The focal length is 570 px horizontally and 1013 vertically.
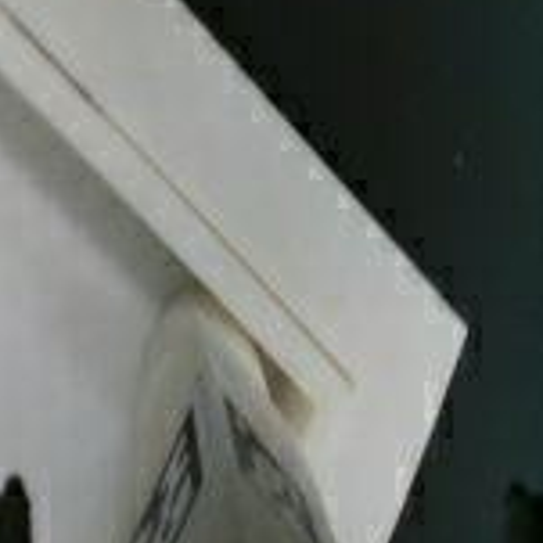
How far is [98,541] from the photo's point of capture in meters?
0.155

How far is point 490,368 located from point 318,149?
6.4cm

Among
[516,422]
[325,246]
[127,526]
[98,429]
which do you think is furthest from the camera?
[516,422]

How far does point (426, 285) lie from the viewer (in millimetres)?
135

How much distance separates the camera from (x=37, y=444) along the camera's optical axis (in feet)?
0.489

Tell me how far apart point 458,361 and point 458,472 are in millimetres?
19

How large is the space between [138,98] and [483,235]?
4.00 inches

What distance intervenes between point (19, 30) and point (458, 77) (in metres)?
0.113

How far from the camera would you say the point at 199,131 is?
4.78 inches

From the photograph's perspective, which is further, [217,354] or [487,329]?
[487,329]

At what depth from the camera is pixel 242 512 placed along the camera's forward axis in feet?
0.240

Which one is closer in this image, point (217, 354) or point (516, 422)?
point (217, 354)

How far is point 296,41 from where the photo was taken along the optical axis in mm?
151

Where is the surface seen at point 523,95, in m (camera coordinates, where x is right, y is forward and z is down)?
(0.070, 0.163, -0.028)

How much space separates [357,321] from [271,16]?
51 millimetres

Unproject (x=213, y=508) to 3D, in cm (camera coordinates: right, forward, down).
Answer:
(-0.8, 7.7, 1.8)

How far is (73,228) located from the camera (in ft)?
0.471

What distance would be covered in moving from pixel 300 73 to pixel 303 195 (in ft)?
0.107

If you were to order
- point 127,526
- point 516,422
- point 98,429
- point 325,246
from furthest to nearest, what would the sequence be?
point 516,422 > point 98,429 > point 325,246 > point 127,526

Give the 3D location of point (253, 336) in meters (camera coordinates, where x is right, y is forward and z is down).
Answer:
(-0.004, 0.129, 0.008)

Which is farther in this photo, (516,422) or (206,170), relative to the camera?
(516,422)

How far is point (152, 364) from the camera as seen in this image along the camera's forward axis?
142mm

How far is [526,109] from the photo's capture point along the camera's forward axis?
6.45 inches
